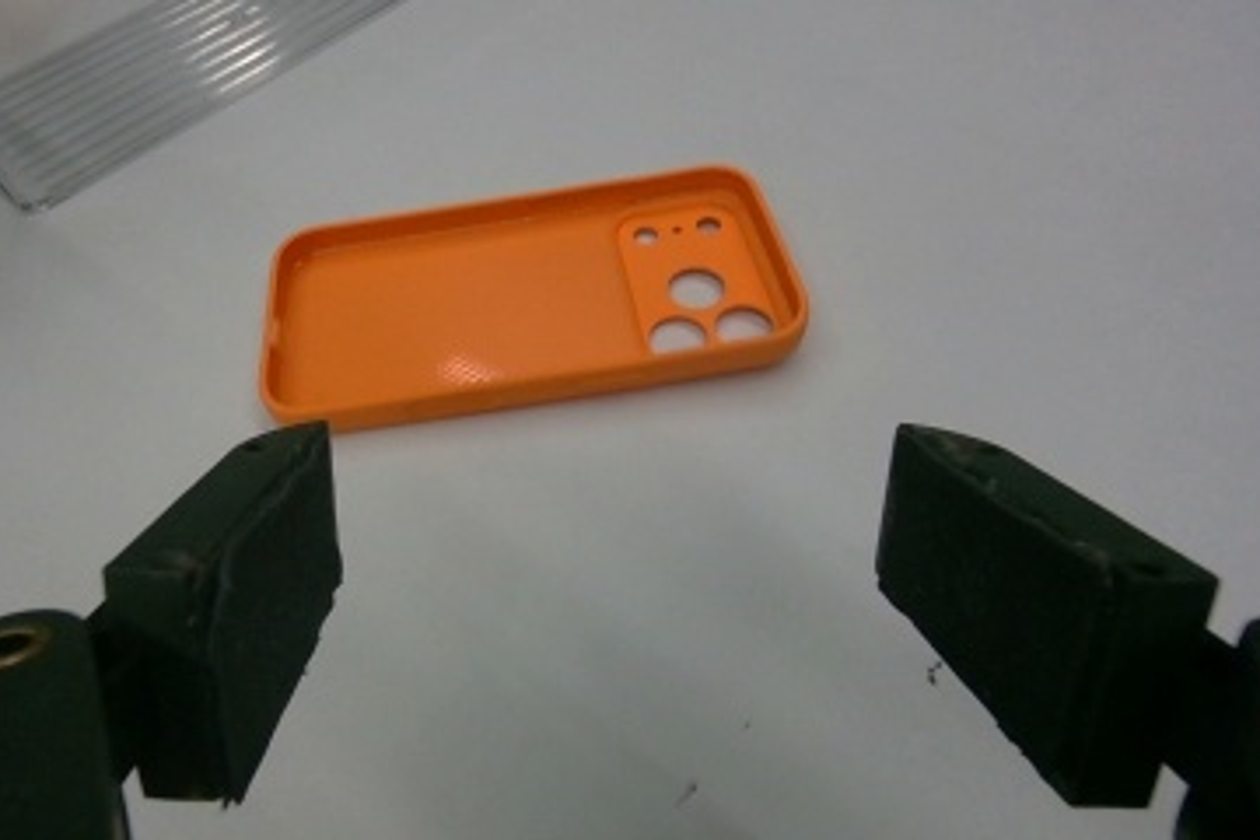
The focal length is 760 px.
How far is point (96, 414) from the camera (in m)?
0.220
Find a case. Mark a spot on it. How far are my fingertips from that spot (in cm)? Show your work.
Where the fingertips would meet: at (600, 463), depth ≈ 11.2 cm
Case: at (502, 323), depth ≈ 22.8 cm
Ahead = object depth - fingertip depth = 22.8 - 11.2 = 11.6 cm
Right of the fingertips ≈ -2.0 cm
Down from the fingertips ≈ -3.5 cm
Straight-line distance = sqrt(ahead^2 + right^2 + down^2) = sqrt(11.6^2 + (-2.0)^2 + (-3.5)^2) = 12.3 cm
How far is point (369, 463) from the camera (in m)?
0.205
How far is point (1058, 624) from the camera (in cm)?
6.9
